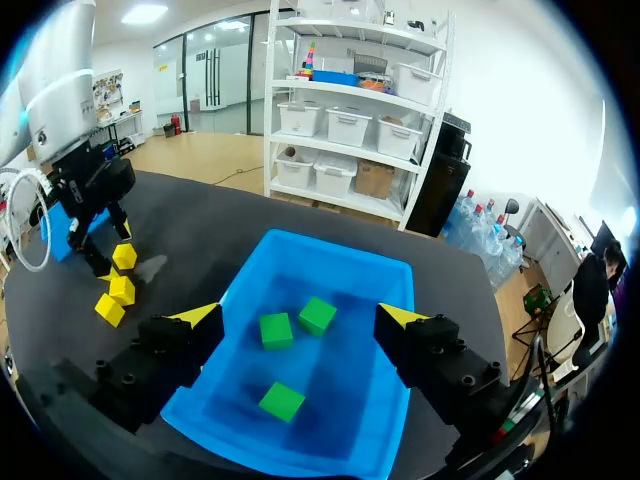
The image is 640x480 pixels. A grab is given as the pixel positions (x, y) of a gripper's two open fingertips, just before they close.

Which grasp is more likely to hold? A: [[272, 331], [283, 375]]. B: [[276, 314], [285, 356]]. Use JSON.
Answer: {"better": "B", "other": "finger_hits_object"}

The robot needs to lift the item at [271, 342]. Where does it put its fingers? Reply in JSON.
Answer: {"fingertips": [[275, 363], [284, 309]]}

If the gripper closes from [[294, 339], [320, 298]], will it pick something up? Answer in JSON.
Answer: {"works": true}

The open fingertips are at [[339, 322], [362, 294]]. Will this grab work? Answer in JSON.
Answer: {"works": false, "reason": "finger_hits_object"}

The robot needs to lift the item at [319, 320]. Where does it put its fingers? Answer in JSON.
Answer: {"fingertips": [[296, 310], [337, 332]]}

